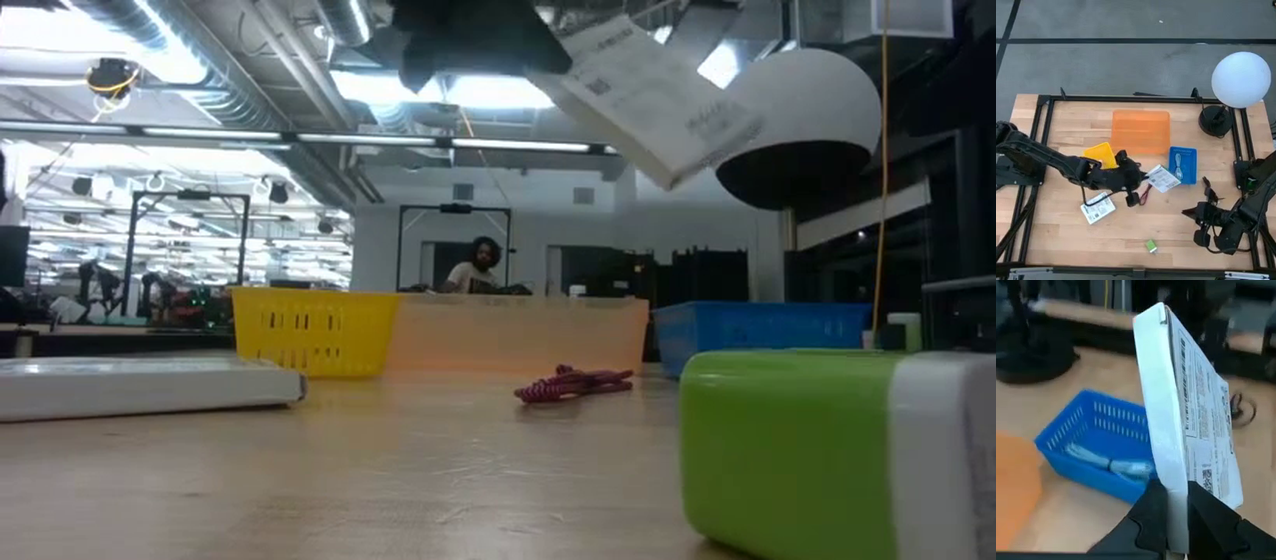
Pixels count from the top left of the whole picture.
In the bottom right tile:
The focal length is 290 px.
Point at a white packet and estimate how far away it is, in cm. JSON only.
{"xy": [1194, 427], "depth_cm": 11.9}
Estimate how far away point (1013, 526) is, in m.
0.30
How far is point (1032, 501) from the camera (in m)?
0.32
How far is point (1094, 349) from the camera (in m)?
0.57
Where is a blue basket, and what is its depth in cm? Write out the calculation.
Location: (1090, 445)
Endpoints: (1084, 484), (1118, 399)
Apparent size = √((1118 − 1084)² + (484 − 399)²) = 92 px
True size ≈ 11.6 cm
Depth = focal length × true size / apparent size = 290 × 11.6 / 92 = 36.6 cm
